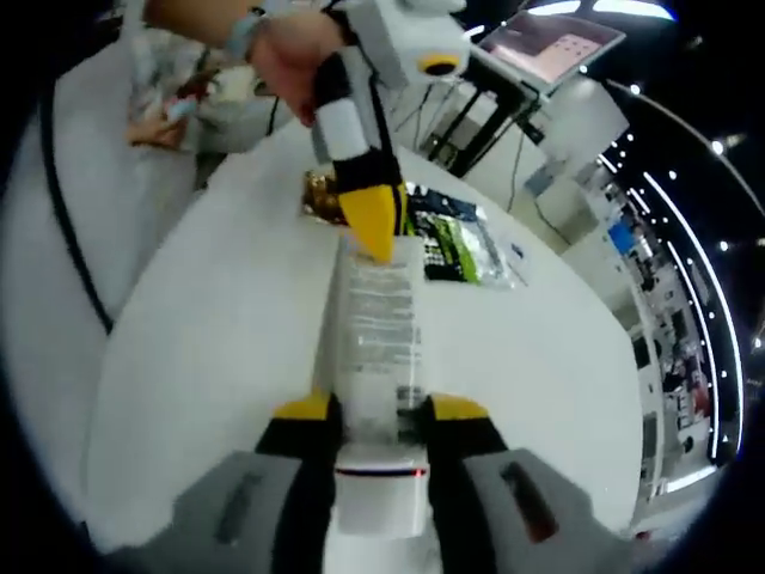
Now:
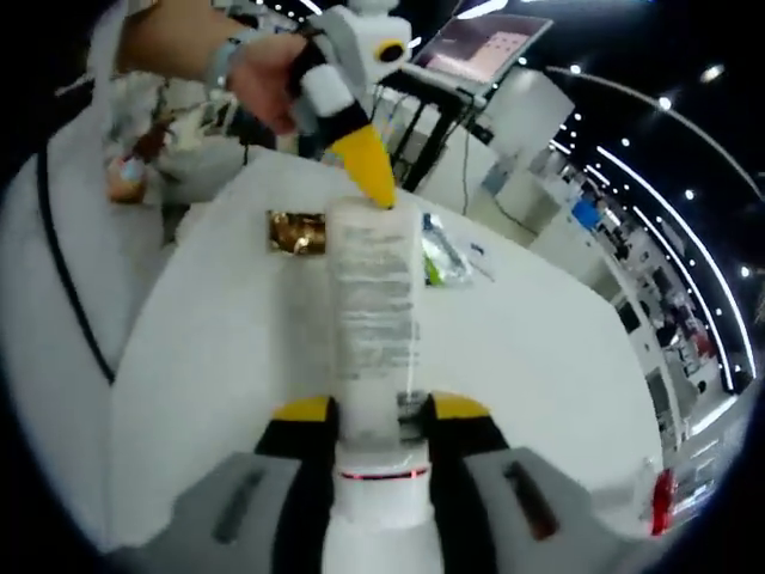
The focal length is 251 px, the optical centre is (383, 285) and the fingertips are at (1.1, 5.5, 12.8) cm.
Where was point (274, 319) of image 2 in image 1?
[297, 293]
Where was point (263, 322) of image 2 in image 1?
[285, 295]
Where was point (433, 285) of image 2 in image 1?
[468, 281]
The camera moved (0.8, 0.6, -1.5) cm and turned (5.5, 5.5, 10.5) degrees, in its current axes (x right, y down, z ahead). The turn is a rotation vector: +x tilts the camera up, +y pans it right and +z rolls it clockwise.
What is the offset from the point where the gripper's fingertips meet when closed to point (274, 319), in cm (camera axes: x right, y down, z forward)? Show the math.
Same point in image 1: (297, 293)
Lens distortion: too large to triangulate
Estimated depth ≈ 15.4 cm
Right of the camera ≈ -7.2 cm
Down from the camera ≈ 2.3 cm
From the fingertips = (right, down, depth) - fingertips = (-7.2, 2.3, 15.4) - (1.1, 5.5, 12.8) = (-8.3, -3.2, 2.6) cm
Would the fingertips close on that exact spot? no
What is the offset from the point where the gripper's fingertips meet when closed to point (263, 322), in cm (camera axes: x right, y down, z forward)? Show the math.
Same point in image 1: (285, 295)
Lens distortion: too large to triangulate
Estimated depth ≈ 14.9 cm
Right of the camera ≈ -7.8 cm
Down from the camera ≈ 2.4 cm
From the fingertips = (right, down, depth) - fingertips = (-7.8, 2.4, 14.9) - (1.1, 5.5, 12.8) = (-8.9, -3.1, 2.1) cm
Would the fingertips close on that exact spot? no
